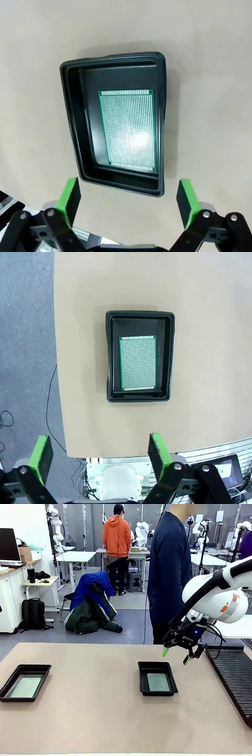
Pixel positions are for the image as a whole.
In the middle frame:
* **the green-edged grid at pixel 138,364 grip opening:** 79mm.
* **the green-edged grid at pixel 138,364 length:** 120mm.
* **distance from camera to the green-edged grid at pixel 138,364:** 406mm.
